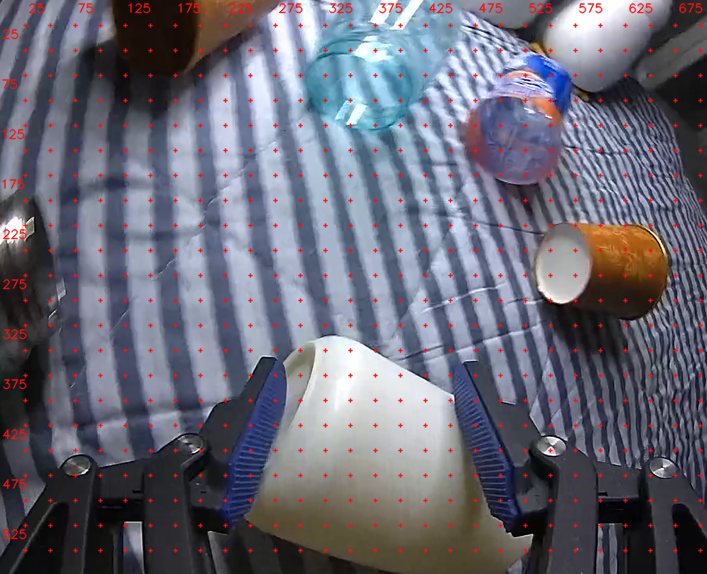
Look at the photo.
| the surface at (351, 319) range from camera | 19 centimetres |
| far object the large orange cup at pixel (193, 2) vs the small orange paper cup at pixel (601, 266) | the small orange paper cup |
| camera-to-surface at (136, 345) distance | 14 centimetres |
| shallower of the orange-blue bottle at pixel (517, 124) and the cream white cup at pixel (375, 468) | the cream white cup |
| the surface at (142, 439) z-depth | 13 centimetres |
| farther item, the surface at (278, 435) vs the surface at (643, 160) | the surface at (643, 160) |
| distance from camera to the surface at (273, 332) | 17 centimetres |
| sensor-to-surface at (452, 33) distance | 20 centimetres |
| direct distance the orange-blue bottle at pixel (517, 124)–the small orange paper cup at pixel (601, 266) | 10 centimetres |
